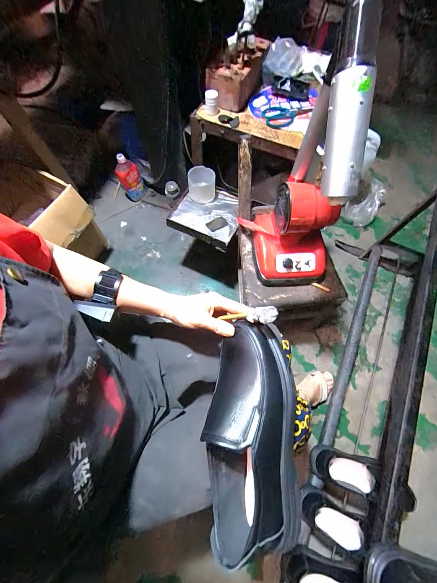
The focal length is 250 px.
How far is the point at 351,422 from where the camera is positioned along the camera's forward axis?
0.82 meters

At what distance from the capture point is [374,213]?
1.05m

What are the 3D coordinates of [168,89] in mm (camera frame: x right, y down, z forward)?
(-149, -601, 730)

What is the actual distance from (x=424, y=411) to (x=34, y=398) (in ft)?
3.70

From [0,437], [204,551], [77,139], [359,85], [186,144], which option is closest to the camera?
[0,437]

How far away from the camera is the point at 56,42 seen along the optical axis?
95.0 cm

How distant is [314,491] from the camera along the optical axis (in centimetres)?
64.9

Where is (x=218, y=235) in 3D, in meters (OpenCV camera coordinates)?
(0.001, -0.177, 0.769)

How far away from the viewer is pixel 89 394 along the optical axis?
0.28 meters

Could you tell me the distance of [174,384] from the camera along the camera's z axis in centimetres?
44.2

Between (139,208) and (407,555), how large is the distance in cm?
125.0

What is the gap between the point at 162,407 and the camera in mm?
440

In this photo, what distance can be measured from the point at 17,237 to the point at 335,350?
3.099 ft

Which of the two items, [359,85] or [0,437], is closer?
[0,437]

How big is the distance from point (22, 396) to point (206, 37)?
0.86m

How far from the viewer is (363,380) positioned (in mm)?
866

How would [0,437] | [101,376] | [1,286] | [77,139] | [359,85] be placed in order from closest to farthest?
[0,437] < [1,286] < [101,376] < [359,85] < [77,139]

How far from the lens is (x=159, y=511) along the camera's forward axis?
1.164 feet

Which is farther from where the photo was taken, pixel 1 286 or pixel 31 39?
pixel 31 39

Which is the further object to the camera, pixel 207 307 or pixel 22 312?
pixel 207 307

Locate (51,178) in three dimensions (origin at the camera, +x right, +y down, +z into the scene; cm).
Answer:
(-53.4, -36.1, 78.3)

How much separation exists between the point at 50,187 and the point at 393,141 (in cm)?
149.1

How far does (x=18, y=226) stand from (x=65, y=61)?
1.23 meters
